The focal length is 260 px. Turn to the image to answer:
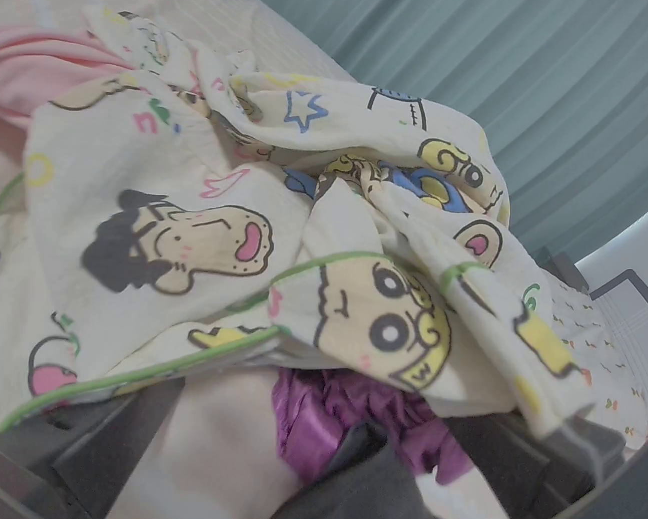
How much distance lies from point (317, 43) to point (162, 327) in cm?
149.9

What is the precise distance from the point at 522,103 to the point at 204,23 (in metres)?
1.30

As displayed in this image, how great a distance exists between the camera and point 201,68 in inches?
4.05

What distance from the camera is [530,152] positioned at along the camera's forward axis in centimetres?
98.4

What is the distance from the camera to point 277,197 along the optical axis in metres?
0.10

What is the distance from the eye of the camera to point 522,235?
3.984 feet

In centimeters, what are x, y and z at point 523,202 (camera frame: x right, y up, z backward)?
(100.8, 26.7, -111.7)

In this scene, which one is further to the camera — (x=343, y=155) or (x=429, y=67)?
(x=429, y=67)

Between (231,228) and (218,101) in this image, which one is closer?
(231,228)

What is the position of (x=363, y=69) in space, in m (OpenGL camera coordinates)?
(0.214, 0.942, -1.103)

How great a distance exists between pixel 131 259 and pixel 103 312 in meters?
0.02

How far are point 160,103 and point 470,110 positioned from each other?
1352mm

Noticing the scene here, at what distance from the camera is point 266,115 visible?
0.332 ft

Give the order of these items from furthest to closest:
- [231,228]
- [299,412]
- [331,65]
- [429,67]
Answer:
[429,67] → [331,65] → [299,412] → [231,228]

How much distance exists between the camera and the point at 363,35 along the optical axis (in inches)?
39.79

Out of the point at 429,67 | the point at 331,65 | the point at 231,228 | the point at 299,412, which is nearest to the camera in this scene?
the point at 231,228

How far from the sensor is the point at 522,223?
1176 millimetres

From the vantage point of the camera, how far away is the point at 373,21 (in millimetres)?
957

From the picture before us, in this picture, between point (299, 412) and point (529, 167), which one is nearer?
point (299, 412)

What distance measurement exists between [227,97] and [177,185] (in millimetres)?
54

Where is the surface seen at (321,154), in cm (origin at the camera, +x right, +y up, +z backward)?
(0.0, 4.2, -10.0)

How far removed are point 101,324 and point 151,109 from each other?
0.08 meters

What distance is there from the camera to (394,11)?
90.4cm
